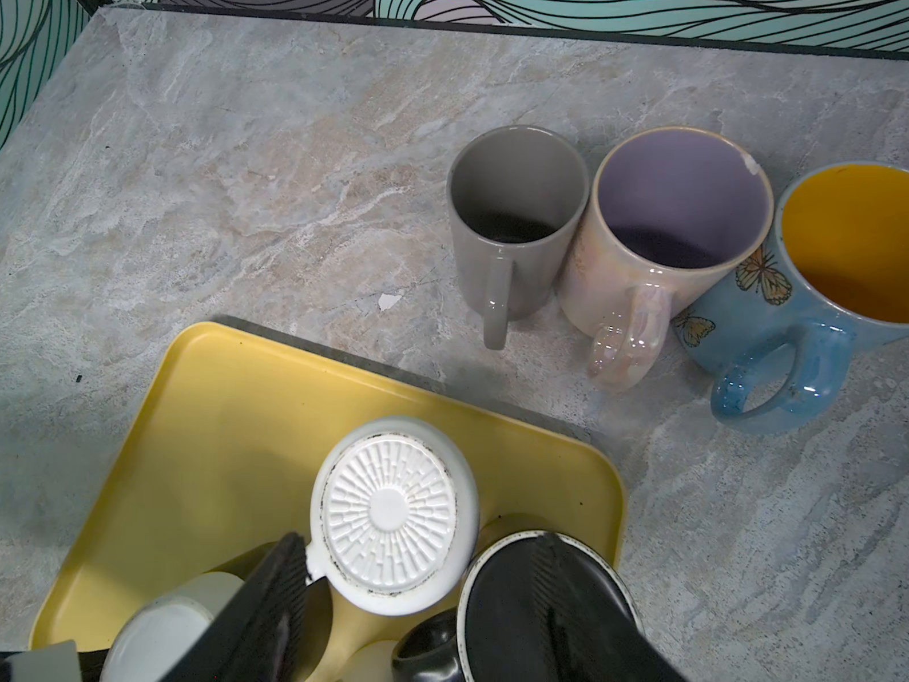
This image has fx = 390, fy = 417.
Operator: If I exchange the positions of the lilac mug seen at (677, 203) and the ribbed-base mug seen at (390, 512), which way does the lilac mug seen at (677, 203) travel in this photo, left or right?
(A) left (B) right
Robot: A
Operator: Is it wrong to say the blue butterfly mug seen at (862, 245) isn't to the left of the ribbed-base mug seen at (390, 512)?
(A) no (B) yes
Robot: A
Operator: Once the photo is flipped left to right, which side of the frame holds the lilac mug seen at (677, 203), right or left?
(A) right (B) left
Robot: B
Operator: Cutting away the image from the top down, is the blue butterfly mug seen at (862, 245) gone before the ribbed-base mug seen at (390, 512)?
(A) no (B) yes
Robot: B
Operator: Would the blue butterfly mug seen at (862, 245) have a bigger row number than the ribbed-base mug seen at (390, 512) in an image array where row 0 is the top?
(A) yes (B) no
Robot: B
